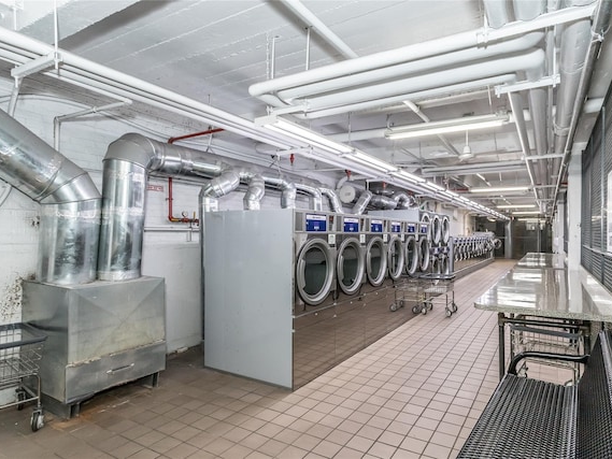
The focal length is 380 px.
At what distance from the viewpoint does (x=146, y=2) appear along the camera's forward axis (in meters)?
2.64

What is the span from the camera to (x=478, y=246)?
1585 centimetres

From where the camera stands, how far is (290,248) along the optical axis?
3934 mm

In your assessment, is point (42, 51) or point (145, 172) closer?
point (42, 51)

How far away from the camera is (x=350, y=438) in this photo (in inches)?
118

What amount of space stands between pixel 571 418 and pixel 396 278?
4.60m

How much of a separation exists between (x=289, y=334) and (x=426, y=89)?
2657 millimetres

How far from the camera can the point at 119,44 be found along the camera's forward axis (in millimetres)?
3294

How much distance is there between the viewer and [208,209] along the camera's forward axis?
5046mm

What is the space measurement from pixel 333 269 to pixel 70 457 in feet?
9.88

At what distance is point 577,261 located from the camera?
5526mm

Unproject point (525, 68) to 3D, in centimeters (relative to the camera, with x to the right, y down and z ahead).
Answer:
(134, -98, 226)

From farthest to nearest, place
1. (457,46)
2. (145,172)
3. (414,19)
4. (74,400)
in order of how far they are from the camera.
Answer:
(145,172)
(74,400)
(414,19)
(457,46)

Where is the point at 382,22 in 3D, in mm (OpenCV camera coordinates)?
(581, -1574, 2841)

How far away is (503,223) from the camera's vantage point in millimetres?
25229

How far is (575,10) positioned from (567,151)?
10.1 ft

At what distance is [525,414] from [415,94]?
216 cm

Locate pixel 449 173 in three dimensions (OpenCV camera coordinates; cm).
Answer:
(311, -121, 809)

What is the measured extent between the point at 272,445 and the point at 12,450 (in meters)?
1.97

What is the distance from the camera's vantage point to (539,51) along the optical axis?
2139mm

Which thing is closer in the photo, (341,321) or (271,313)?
(271,313)

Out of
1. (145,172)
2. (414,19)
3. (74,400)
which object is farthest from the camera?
(145,172)

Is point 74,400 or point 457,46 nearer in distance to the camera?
point 457,46
